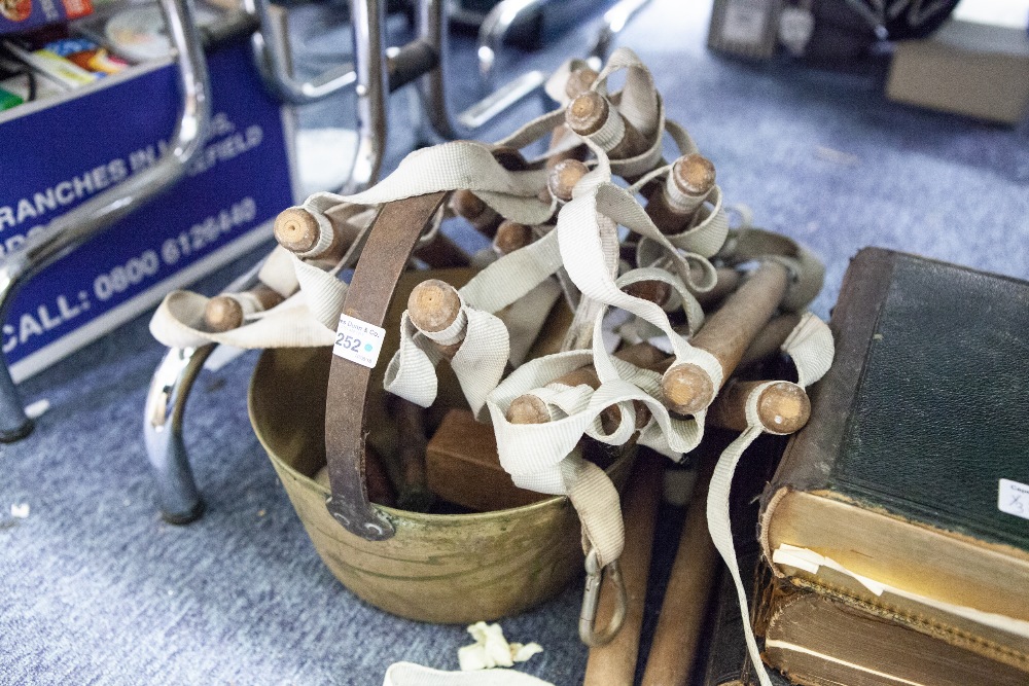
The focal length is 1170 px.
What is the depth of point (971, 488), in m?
0.746
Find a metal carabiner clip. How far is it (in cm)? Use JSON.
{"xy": [595, 602], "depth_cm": 84.1}
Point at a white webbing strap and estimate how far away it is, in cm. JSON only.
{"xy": [466, 177], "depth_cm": 84.5}
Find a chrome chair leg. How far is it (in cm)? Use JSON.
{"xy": [172, 421], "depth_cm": 99.3}
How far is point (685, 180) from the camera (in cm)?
85.4
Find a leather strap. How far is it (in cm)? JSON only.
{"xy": [353, 374], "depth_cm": 78.4}
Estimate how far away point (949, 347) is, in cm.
85.5
